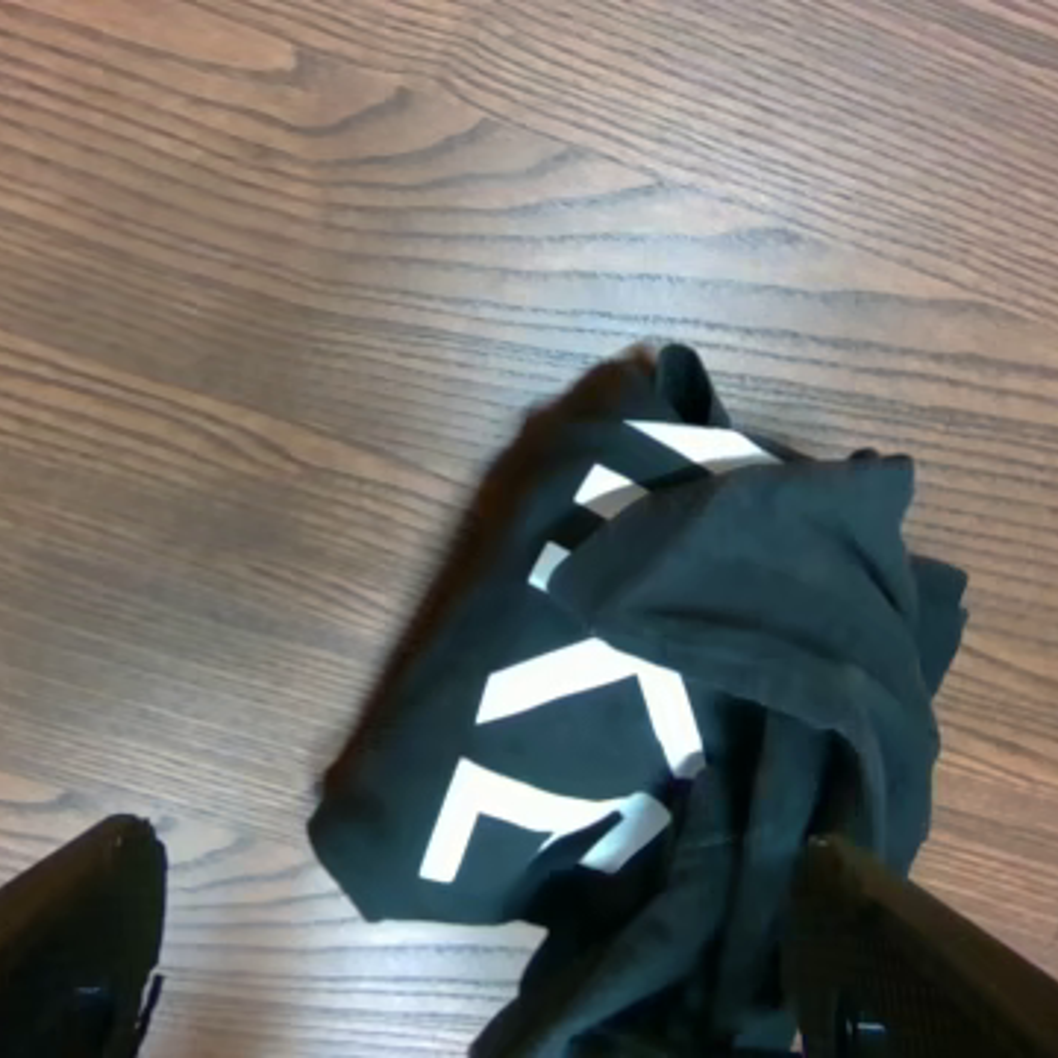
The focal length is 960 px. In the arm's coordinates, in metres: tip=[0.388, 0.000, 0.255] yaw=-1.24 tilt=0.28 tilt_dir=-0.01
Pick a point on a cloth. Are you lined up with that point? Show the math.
Cloth: pixel (650, 703)
Spot straight below the gripper: (412, 489)
Gap right in the image ≈ 0.074 m
Gap up in the image ≈ -0.059 m
Image right, in the arm's axes = (cos(yaw), sin(yaw)) = (cos(-1.24), sin(-1.24)) = (0.325, -0.946)
Image up, in the arm's axes = (-sin(yaw), cos(yaw)) = (0.946, 0.325)
Move = gap right × image right + gap up × image up = 0.074 × (0.325, -0.946) + (-0.059) × (0.946, 0.325) = (-0.032, -0.089) m
New position = tip + move = (0.388, 0.000) + (-0.032, -0.089) = (0.356, -0.089) m
Distance to move = √((-0.032)² + (-0.089)²) = 0.095 m
Lined up (within 0.02 m)? 0.095 ≥ 0.02, so no
